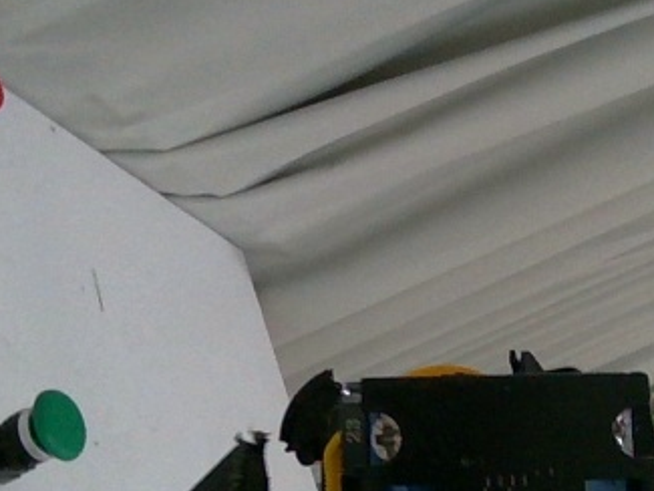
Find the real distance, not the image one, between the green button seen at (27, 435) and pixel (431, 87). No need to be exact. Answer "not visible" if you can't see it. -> 19 inches.
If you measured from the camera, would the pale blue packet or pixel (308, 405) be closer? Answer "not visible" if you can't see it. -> not visible
